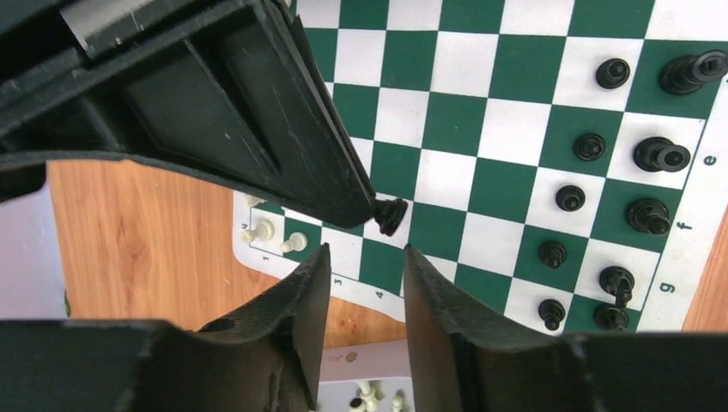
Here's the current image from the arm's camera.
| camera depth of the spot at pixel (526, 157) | 22.8 cm |
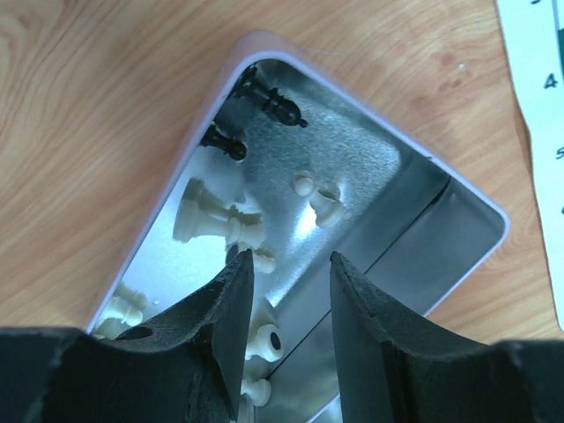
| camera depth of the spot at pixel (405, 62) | 15.3 cm |
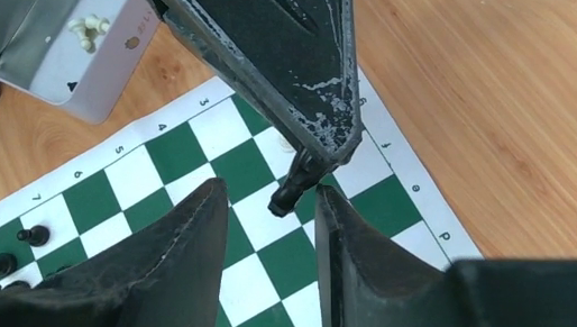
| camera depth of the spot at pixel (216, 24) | 12.5 cm |
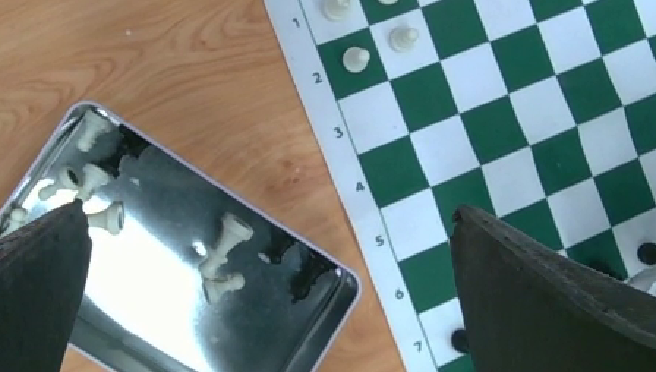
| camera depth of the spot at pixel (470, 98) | 42.2 cm |
